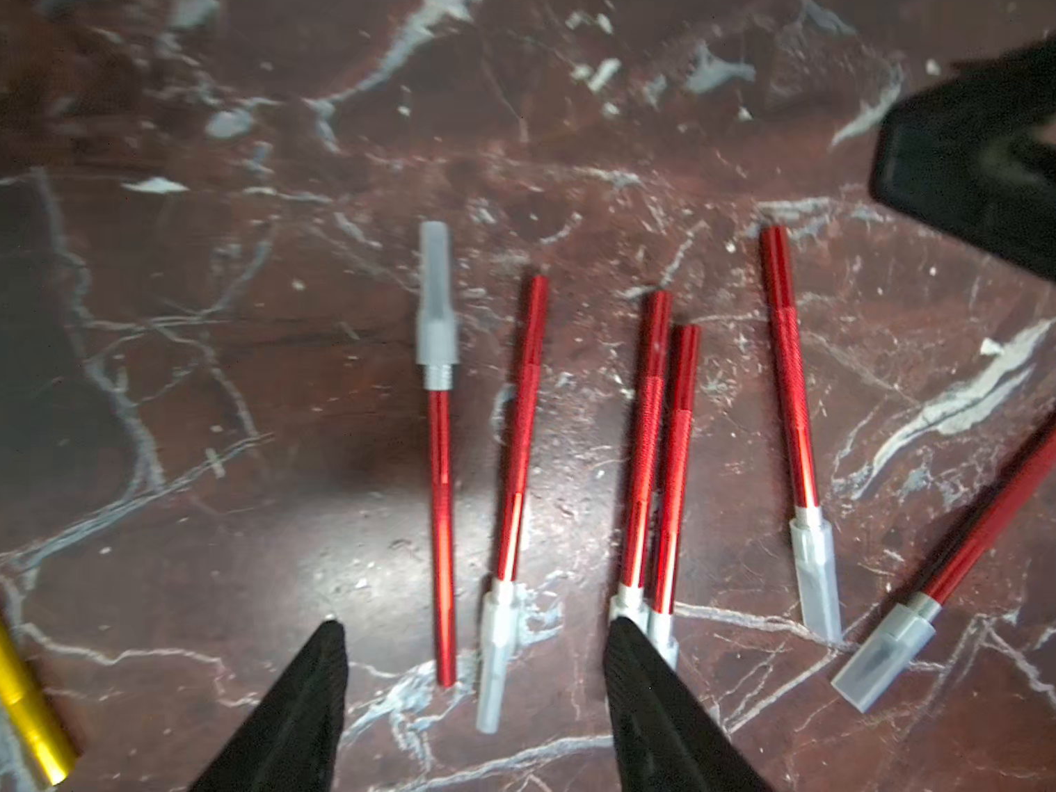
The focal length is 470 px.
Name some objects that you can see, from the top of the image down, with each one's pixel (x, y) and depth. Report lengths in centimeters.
- red pen with cap: [437, 341], 14.3 cm
- red pen with cap: [676, 457], 15.9 cm
- red pen with cap: [812, 535], 16.7 cm
- red pen with cap: [628, 601], 16.1 cm
- red pen with cap: [501, 610], 15.4 cm

